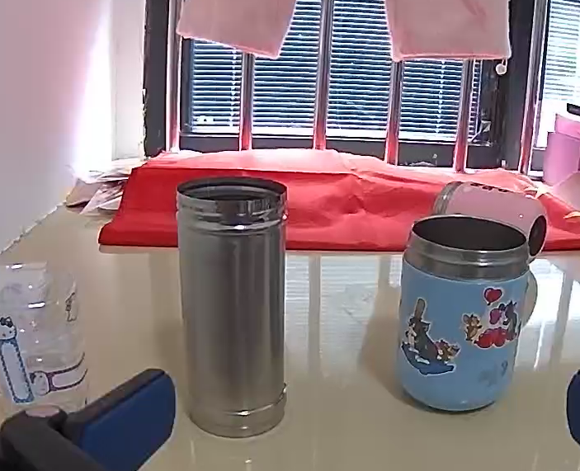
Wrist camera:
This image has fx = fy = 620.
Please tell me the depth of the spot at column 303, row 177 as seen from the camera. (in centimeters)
Somewhere near 87.1 centimeters.

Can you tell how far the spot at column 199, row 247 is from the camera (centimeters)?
34.1 centimeters from the camera.

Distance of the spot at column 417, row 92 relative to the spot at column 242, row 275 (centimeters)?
I'd say 92.0 centimeters.

